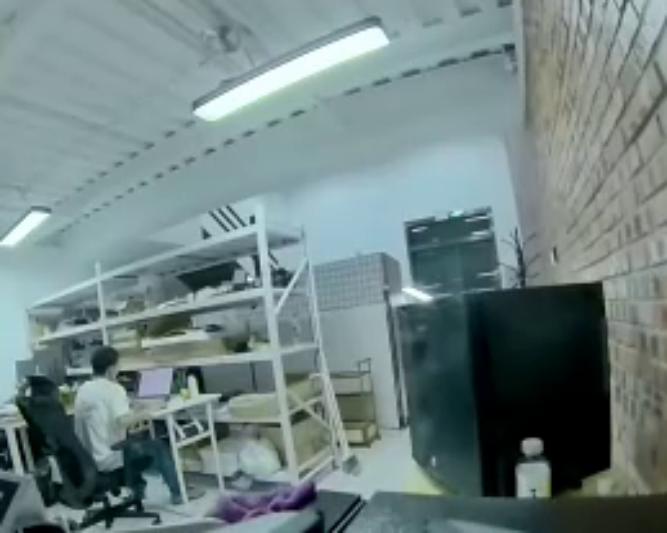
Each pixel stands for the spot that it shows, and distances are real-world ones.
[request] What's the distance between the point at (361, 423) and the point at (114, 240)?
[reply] 10.5 ft
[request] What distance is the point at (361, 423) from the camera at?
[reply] 11.5 ft
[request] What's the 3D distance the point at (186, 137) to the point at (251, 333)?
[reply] 5.9 ft
